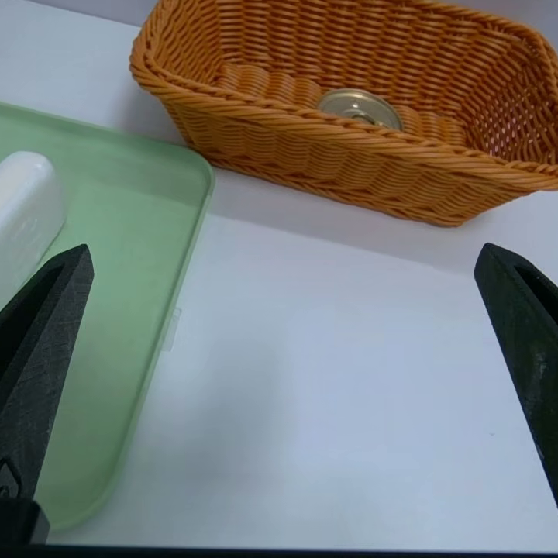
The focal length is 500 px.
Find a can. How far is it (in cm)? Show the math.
Position in the image: (353, 103)
Edge pixels: (322, 95), (398, 115)
Size in pixels = √((398 − 322)² + (115 − 95)²) = 79 px
True size ≈ 5.9 cm
Depth = focal length × true size / size in pixels = 500 × 5.9 / 79 = 37.3 cm
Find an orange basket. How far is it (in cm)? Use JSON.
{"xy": [239, 60], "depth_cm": 44.7}
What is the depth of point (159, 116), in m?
0.416
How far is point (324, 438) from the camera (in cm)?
27.9
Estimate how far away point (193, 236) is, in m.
0.342
